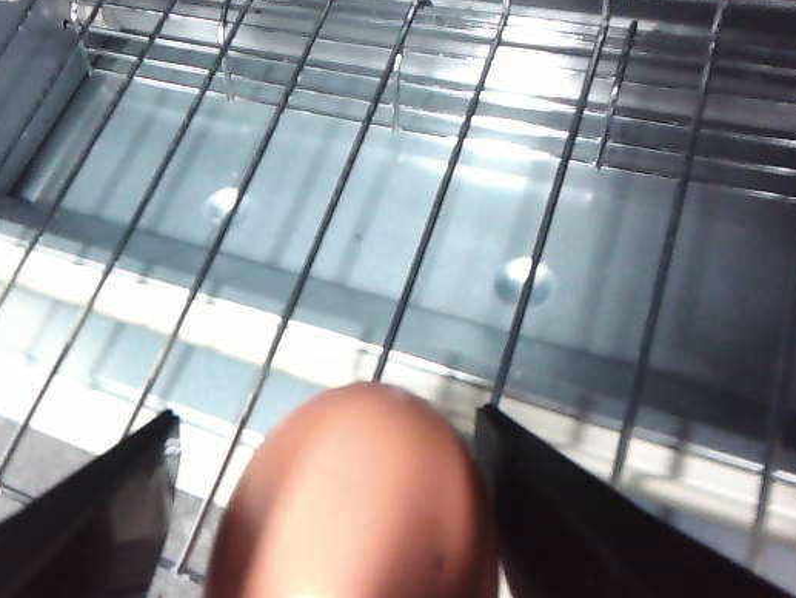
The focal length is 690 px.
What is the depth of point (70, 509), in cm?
8.7
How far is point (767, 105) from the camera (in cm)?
20.7
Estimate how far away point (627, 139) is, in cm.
21.3
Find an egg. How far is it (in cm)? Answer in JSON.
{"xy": [356, 530], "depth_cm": 8.9}
